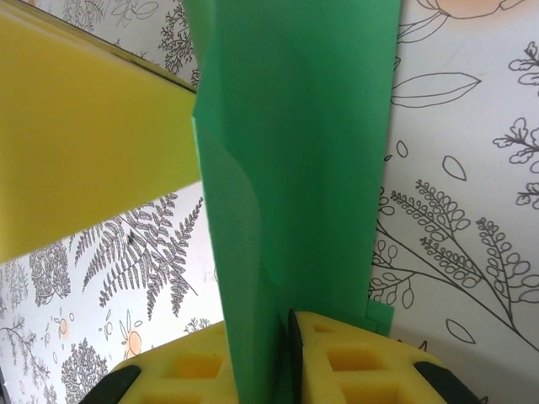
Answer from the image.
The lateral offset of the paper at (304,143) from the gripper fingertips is 0.3 inches right.
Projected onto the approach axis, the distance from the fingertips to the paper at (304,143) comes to 0.7 inches.
